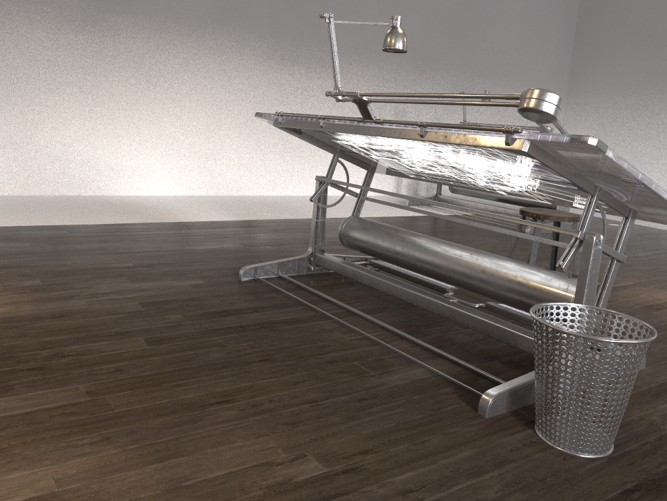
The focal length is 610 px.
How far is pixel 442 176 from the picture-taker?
124 inches

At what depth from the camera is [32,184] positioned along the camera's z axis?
5.66 m

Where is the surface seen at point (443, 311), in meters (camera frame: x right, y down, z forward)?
(0.49, 0.27, 2.73)

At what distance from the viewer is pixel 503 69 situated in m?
8.98

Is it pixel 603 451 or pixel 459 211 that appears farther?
pixel 459 211

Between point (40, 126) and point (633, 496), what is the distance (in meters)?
5.58

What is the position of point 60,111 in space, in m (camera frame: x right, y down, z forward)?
(-2.56, -1.29, 5.65)

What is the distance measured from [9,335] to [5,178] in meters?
3.80

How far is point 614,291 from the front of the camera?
3841mm

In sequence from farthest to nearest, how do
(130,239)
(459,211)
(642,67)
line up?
(642,67) > (459,211) > (130,239)

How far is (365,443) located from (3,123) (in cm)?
504

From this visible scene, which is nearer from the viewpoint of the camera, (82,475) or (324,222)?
(82,475)

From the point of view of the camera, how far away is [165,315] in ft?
8.79

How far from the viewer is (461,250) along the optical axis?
2864mm

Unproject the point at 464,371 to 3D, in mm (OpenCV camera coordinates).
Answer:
(496, 458, 2334)

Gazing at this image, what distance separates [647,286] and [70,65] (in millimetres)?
5178

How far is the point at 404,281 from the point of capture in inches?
143

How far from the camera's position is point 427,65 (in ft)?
26.6

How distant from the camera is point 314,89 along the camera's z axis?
7.18m

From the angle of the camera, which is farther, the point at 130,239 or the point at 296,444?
the point at 130,239

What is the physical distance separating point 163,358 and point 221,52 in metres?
4.92

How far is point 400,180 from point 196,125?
119 inches

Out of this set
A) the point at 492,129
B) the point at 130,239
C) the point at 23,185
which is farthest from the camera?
the point at 23,185
